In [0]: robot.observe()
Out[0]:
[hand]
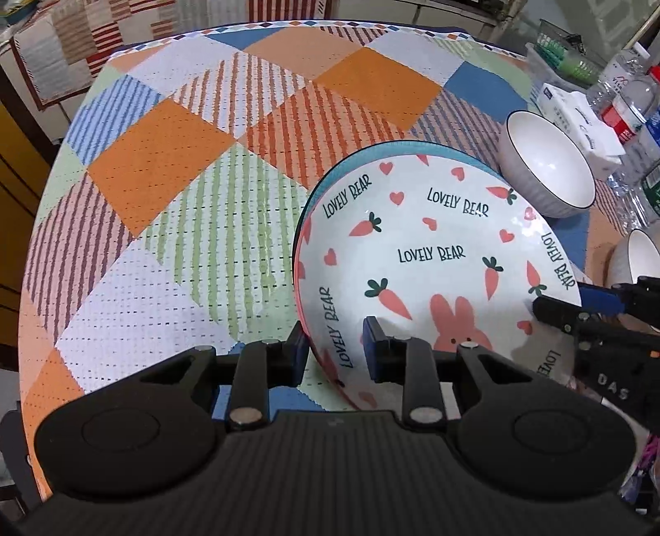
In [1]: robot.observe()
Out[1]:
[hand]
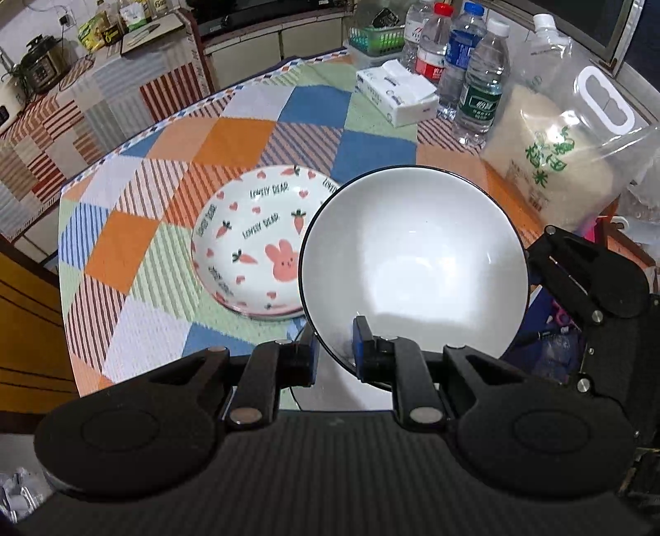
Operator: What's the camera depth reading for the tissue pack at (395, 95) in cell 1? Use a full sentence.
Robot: The tissue pack at (395, 95) in cell 1 lies at roughly 466 mm from the camera.
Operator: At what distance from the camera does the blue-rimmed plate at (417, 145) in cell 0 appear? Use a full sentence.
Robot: Relative to the camera, the blue-rimmed plate at (417, 145) in cell 0 sits at a depth of 204 mm.
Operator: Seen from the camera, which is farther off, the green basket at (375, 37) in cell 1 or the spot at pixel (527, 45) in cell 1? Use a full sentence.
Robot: Of the green basket at (375, 37) in cell 1 and the spot at pixel (527, 45) in cell 1, the more remote from the camera is the green basket at (375, 37) in cell 1.
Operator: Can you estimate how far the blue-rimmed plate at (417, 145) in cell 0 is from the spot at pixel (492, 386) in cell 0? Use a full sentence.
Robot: Between the spot at pixel (492, 386) in cell 0 and the blue-rimmed plate at (417, 145) in cell 0, the distance is 178 mm.
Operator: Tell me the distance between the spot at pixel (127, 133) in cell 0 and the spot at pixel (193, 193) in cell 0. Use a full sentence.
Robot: A straight line from the spot at pixel (127, 133) in cell 0 to the spot at pixel (193, 193) in cell 0 would be 133 mm long.
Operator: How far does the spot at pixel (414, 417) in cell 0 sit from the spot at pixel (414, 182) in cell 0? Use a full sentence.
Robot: The spot at pixel (414, 182) in cell 0 and the spot at pixel (414, 417) in cell 0 are 170 mm apart.
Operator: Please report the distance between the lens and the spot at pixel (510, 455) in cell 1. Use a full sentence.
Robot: The image puts the spot at pixel (510, 455) in cell 1 at a depth of 42 mm.
